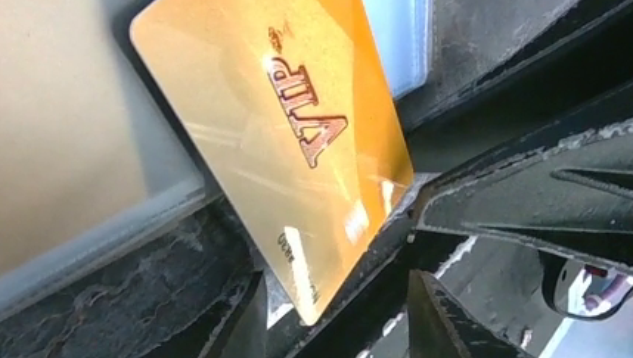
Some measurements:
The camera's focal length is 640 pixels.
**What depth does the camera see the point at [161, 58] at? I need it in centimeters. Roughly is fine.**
The camera is 11 cm from the point at [161, 58].

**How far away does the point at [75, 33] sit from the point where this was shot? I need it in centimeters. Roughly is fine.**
I'd estimate 10 cm.

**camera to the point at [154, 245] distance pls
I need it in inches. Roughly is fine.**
Around 5 in.

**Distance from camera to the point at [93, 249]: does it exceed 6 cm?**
Yes.

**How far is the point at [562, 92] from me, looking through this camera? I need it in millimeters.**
It's roughly 167 mm from the lens.

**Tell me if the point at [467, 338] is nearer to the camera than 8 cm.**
No.

